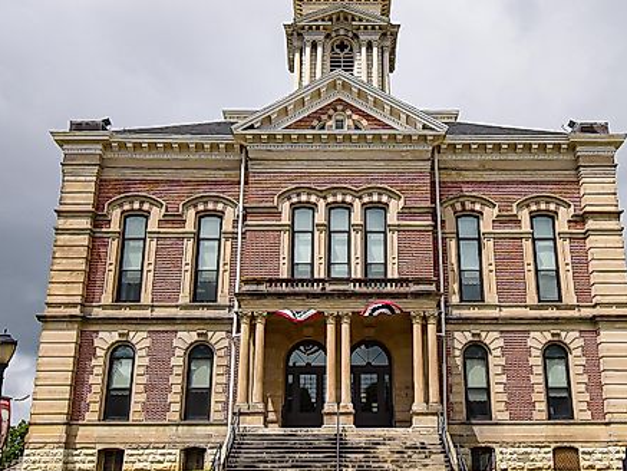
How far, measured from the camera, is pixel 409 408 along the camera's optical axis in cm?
2903

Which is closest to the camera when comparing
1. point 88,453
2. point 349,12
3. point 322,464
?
point 322,464

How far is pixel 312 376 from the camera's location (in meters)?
29.9

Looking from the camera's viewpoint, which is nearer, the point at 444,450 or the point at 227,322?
the point at 444,450

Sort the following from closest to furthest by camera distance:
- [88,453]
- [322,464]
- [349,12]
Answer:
1. [322,464]
2. [88,453]
3. [349,12]

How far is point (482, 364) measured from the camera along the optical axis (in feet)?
98.4

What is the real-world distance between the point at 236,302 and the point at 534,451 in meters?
12.2

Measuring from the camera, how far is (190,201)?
3215cm

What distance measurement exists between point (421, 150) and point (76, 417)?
16.6 m

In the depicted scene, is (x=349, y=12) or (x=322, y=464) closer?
(x=322, y=464)

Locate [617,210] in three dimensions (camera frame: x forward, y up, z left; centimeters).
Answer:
(3140, 100, -1208)

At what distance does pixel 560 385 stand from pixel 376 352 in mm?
7011

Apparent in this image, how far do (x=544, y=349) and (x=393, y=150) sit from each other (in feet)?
32.0

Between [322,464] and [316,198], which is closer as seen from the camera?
[322,464]

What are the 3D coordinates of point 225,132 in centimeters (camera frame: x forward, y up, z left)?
(3417, 434, 369)

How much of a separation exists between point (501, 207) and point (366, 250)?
19.1 ft

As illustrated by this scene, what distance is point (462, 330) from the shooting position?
30.2 metres

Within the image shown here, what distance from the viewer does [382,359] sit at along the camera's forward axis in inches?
1184

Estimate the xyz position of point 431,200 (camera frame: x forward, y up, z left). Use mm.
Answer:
(31511, 1385, -4656)

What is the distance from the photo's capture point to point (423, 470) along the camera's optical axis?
23.6m

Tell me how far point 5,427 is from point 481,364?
2045cm

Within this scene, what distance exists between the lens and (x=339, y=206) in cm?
3182

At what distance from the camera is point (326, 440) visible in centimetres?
2557
